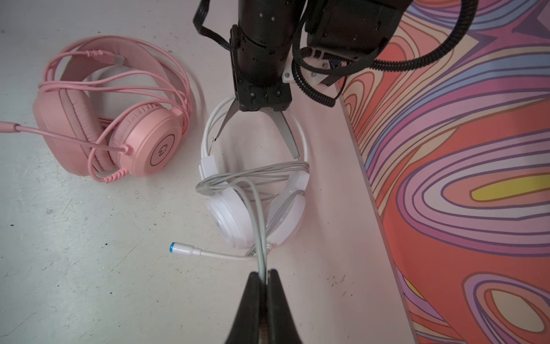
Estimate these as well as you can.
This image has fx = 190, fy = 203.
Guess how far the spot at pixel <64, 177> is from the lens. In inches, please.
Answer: Approximately 10.8 in
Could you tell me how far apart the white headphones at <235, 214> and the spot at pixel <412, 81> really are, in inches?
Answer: Approximately 18.3 in
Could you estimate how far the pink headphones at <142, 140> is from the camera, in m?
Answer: Approximately 0.234 m
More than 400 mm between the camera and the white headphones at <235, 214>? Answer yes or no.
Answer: No
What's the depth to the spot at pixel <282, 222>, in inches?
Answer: Approximately 10.0 in
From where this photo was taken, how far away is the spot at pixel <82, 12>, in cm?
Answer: Approximately 32.8 cm
